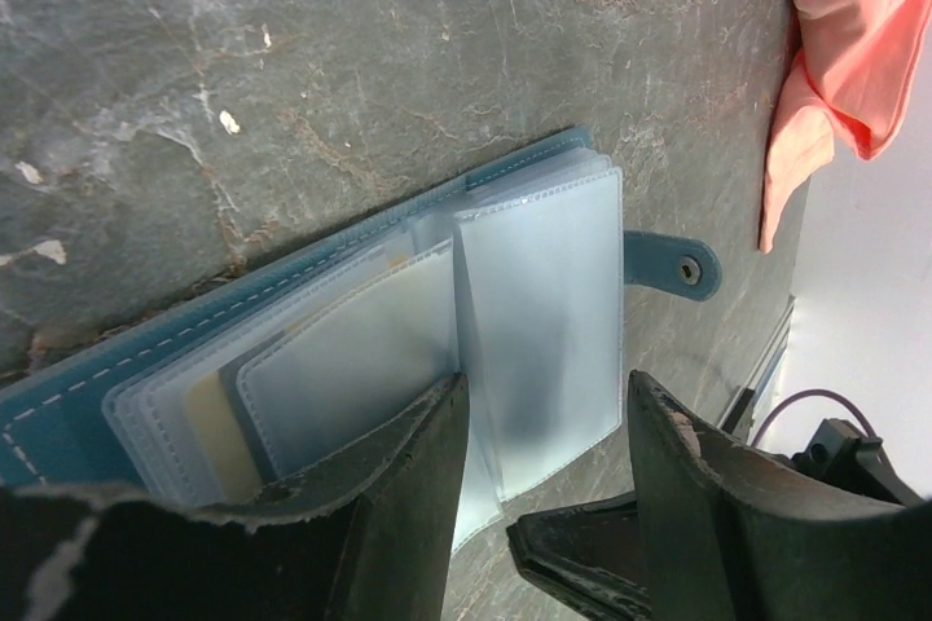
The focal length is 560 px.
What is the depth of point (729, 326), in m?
0.436
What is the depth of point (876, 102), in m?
0.361
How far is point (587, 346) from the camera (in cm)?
17.3
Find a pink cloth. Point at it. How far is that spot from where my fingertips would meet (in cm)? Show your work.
Where the fingertips would meet: at (543, 382), depth ≈ 14.9 cm
Pink cloth: at (849, 80), depth ≈ 36.6 cm
Forward = object depth - fingertip depth = 36.6 - 14.9 = 21.7 cm
Right of the fingertips ≈ 19.9 cm
Down from the fingertips ≈ -17.1 cm
Distance = √(forward² + right² + down²) = √(21.7² + 19.9² + (-17.1)²) = 34.0 cm
